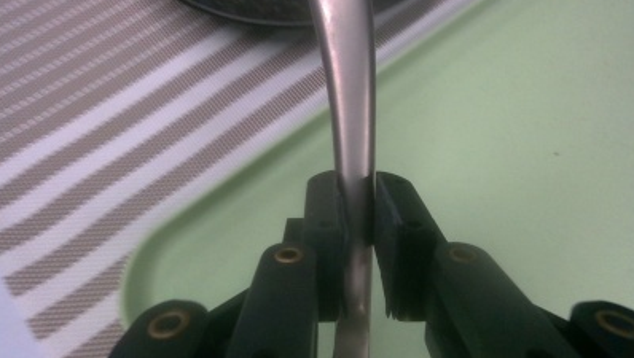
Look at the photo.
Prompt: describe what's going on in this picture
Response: a black gripper is holding a shiny, slightly curved metal handle between its two fingers. below it is a light green tray with a rounded corner, resting on a striped woven surface. part of a dark round object shows at the top edge.

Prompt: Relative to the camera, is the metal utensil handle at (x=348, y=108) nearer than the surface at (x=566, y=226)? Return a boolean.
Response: true

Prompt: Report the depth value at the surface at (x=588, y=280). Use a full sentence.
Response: The estimated depth of the surface at (x=588, y=280) from the camera is 0.165 m.

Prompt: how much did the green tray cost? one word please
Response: unknown

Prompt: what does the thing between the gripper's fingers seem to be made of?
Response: it looks like it's made of shiny metal, maybe stainless steel.

